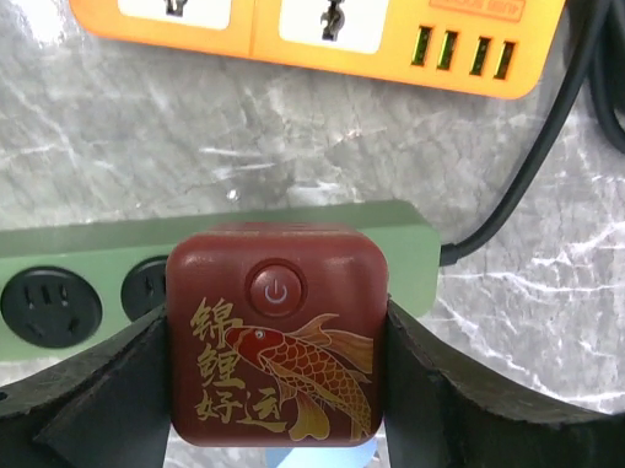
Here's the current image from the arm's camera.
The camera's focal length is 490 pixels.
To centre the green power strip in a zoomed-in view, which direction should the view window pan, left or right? left
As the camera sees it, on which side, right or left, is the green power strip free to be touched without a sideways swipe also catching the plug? left
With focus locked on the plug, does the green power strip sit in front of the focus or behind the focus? behind the focus
